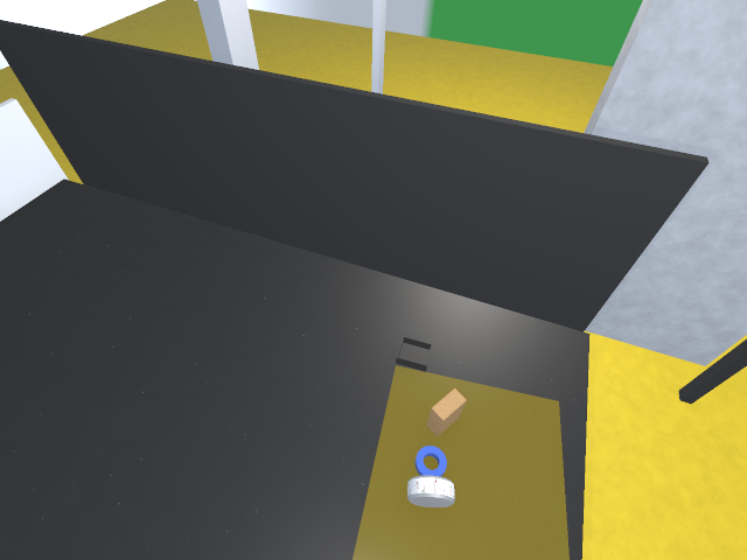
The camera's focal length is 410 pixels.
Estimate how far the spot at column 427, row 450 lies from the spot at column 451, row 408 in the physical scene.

Approx. 10 cm

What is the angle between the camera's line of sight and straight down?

Approx. 41°

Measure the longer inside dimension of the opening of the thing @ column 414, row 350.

Approx. 7 cm

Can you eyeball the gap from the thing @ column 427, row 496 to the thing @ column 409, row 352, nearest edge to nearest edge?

Approx. 25 cm

